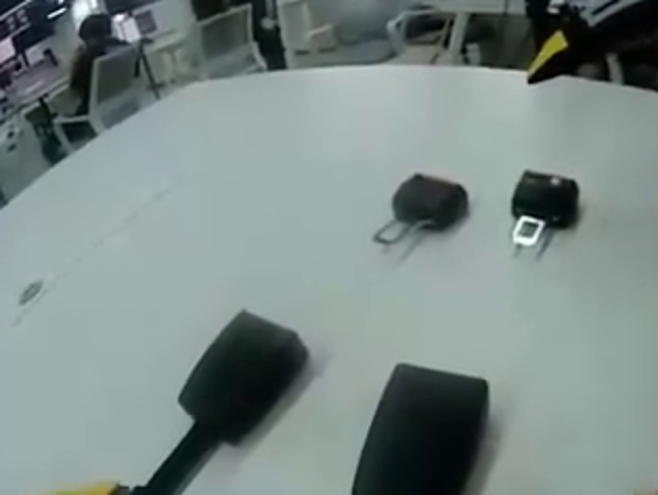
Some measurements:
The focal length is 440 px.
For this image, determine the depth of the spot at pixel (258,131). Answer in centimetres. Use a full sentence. The camera is separated from the spot at pixel (258,131) by 62.8 centimetres.
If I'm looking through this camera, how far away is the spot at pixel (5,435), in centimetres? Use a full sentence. The camera's distance to the spot at pixel (5,435) comes out to 26.6 centimetres.
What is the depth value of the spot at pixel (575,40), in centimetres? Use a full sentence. The range from the camera to the spot at pixel (575,40) is 23.5 centimetres.
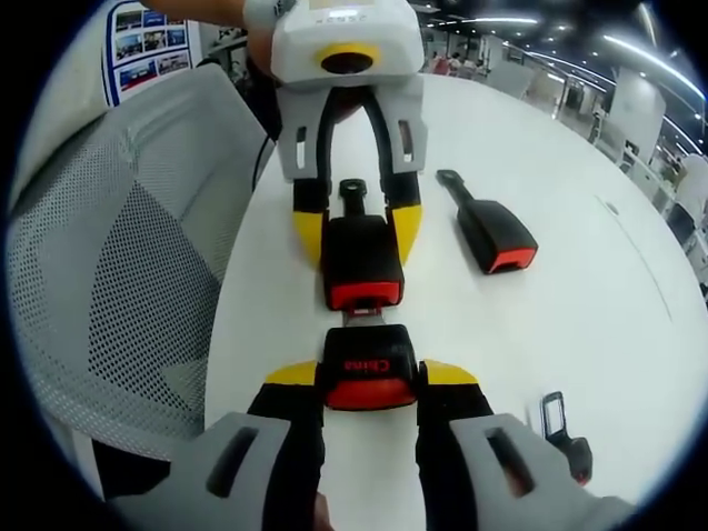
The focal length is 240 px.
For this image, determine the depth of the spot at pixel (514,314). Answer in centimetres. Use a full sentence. The camera is separated from the spot at pixel (514,314) by 15.1 centimetres.
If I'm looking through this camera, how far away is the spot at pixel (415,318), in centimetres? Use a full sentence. The camera's distance to the spot at pixel (415,318) comes out to 15.6 centimetres.
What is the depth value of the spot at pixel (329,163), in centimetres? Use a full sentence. The range from the camera to the spot at pixel (329,163) is 14.9 centimetres.
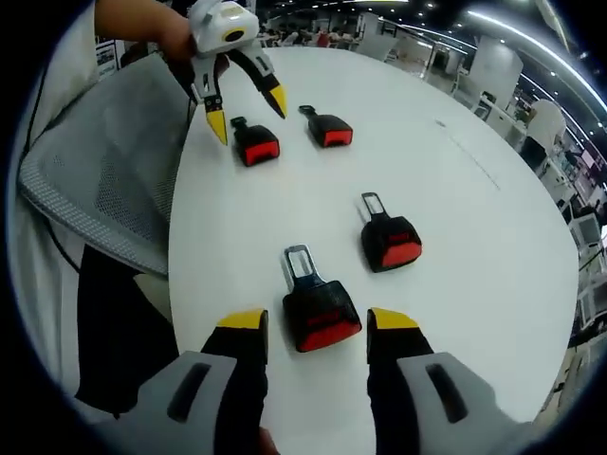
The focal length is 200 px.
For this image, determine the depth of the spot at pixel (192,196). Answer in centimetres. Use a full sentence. The camera is separated from the spot at pixel (192,196) by 21.4 centimetres.
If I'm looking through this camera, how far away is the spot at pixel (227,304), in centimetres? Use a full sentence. The camera's distance to the spot at pixel (227,304) comes out to 15.2 centimetres.
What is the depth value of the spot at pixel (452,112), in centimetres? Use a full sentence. The range from the camera to the spot at pixel (452,112) is 57.0 centimetres.
